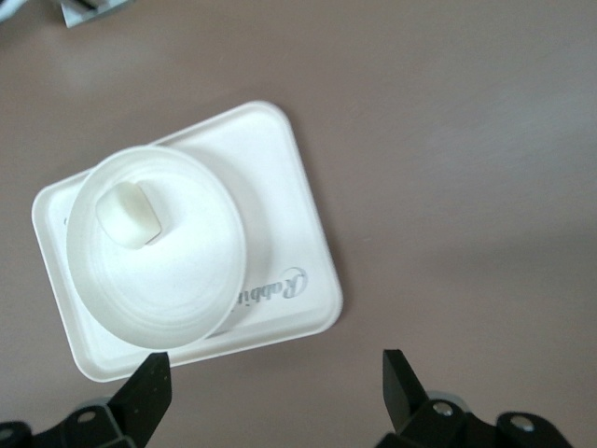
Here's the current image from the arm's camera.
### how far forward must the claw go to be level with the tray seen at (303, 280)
Looks like 168 mm.

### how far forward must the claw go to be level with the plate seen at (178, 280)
Looks like 199 mm.

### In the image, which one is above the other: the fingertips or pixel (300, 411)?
The fingertips appear above pixel (300, 411) in the image.

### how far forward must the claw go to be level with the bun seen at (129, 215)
Looks like 172 mm.

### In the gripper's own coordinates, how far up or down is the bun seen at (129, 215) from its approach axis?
The gripper should go 50 mm up.

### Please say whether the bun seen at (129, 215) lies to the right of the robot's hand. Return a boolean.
False

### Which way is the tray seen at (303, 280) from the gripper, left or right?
Right!

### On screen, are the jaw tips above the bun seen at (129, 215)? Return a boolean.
False.

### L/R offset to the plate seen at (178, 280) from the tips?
Best guess: 110 mm left.

